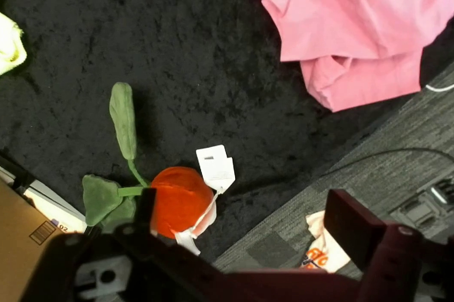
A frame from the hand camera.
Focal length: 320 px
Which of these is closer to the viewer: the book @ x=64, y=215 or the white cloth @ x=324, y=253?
The book.

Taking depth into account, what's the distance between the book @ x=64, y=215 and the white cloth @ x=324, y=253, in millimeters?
1093mm.

